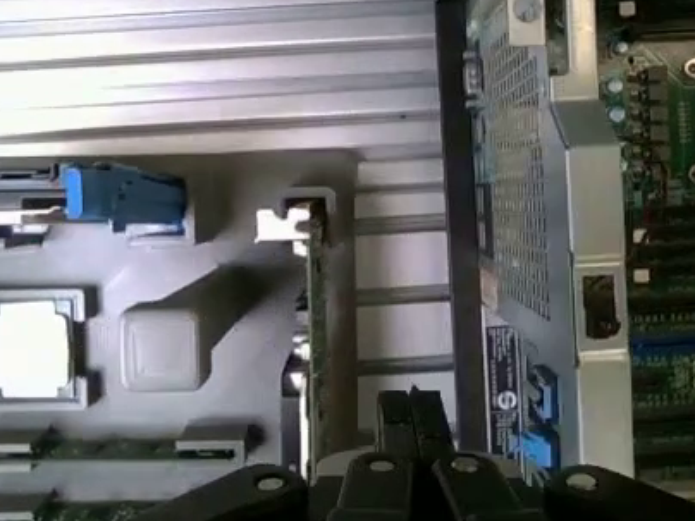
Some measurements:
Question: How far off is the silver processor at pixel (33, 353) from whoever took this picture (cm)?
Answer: The depth is 35.8 cm.

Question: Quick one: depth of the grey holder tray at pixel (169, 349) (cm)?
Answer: About 23.2 cm from the camera.

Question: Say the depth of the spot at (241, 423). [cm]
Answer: It's 37.5 cm away.

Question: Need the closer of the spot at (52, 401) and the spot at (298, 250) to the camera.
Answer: I'd say the spot at (298, 250).

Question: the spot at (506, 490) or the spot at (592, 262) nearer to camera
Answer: The closer one is the spot at (506, 490).

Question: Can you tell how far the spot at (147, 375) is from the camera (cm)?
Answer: About 23.3 cm.

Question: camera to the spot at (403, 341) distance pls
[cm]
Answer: I'd estimate 37.9 cm.

